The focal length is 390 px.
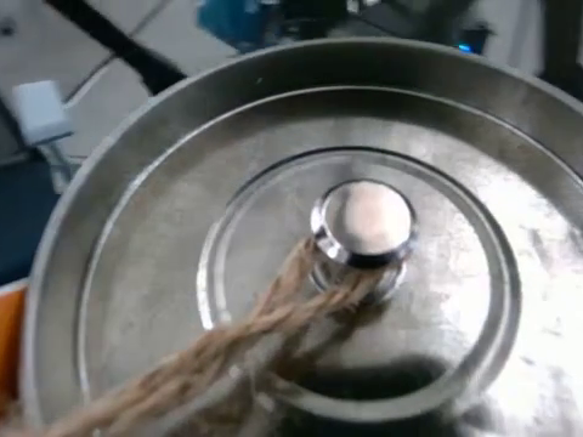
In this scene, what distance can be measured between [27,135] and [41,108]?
9.1cm

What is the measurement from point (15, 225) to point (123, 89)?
6.339 feet

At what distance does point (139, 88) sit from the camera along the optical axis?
268.3 cm

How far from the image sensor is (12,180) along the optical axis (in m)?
1.133

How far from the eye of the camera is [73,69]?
2794mm

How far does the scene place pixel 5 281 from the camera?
932 mm

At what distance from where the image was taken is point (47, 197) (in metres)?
1.082

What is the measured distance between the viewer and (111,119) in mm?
2402

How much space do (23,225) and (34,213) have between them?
0.141ft

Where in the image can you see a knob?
(364, 225)

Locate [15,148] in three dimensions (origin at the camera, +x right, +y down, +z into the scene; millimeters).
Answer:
(-797, -202, 1153)

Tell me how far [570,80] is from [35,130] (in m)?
1.011

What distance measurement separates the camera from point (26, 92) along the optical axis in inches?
37.77

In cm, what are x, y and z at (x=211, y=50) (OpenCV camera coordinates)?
(-57.1, -121.3, 285.1)

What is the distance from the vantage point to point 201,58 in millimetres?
2764
